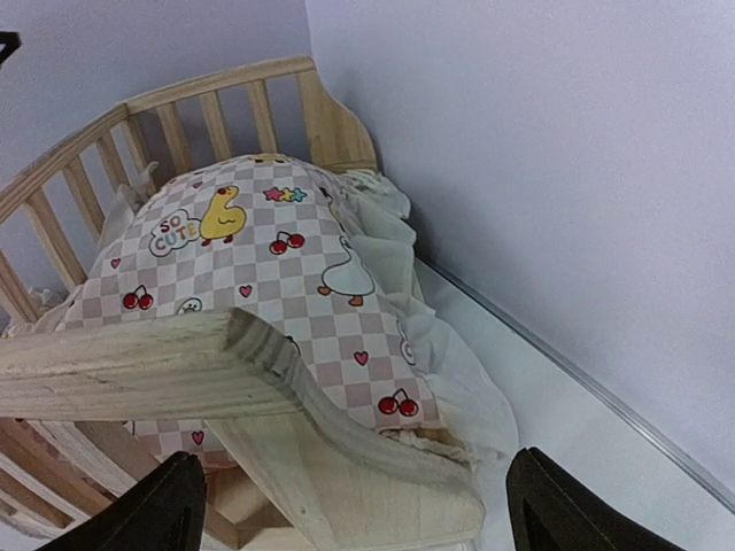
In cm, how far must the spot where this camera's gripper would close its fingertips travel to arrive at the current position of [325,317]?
16.8

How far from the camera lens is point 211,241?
0.287m

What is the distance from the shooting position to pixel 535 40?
29.1 cm

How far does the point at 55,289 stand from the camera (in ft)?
1.909

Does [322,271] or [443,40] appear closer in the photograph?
[322,271]

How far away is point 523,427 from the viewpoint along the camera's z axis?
358mm

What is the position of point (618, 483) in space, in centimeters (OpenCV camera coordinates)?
(24.8, 19.9, 28.6)

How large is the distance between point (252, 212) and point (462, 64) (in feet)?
0.924

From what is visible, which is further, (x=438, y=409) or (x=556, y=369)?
(x=556, y=369)

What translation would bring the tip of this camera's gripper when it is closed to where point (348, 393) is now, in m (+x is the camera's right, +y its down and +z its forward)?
(-0.006, 0.020, 0.145)

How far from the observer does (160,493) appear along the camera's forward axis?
0.071m

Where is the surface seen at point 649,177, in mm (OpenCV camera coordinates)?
(238, -81, 257)

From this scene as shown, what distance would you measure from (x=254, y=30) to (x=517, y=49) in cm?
46.3

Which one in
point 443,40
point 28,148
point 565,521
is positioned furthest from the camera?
point 28,148

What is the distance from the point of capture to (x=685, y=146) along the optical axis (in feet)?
0.714

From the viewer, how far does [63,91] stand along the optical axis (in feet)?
1.463

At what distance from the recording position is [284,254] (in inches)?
11.09

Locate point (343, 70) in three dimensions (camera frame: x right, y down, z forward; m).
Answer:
(-0.025, -0.338, 0.590)

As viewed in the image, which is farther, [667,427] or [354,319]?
[667,427]

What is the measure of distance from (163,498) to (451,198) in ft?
1.599

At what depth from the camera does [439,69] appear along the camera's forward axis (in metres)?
0.414

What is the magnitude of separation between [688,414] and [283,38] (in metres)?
0.795

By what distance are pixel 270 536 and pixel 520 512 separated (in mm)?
162

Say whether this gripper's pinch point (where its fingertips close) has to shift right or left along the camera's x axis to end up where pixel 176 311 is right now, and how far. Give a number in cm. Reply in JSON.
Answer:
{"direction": "left", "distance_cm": 13.3}

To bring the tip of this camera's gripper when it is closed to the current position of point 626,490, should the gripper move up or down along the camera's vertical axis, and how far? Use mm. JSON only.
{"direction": "down", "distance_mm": 153}

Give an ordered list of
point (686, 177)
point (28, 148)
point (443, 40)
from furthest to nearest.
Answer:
point (28, 148)
point (443, 40)
point (686, 177)

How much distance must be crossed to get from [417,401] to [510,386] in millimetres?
200
